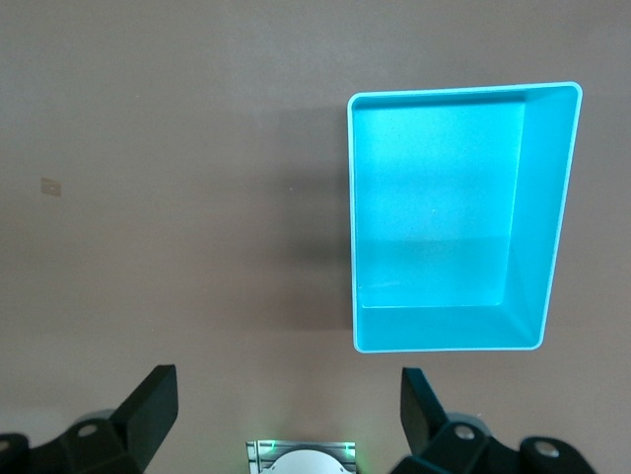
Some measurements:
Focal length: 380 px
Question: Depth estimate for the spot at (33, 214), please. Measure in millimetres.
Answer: 569

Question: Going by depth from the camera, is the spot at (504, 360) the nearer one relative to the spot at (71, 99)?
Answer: No

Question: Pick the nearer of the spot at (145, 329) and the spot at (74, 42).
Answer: spot at (74, 42)

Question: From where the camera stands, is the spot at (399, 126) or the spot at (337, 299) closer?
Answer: spot at (399, 126)

